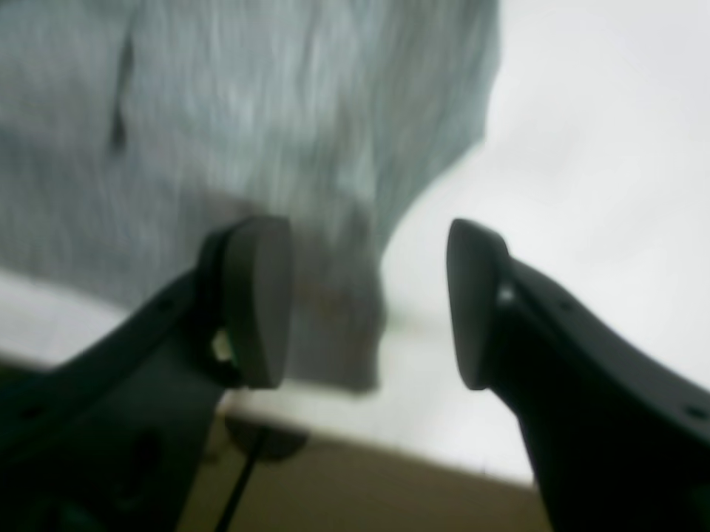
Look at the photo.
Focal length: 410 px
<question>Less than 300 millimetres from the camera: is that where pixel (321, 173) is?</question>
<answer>yep</answer>
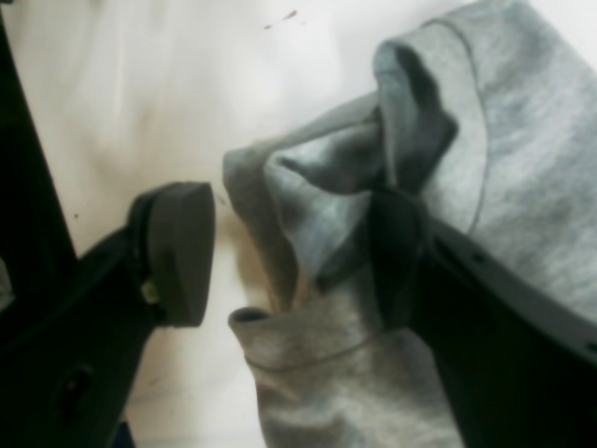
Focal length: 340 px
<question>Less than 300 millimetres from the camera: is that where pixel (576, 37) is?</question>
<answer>yep</answer>
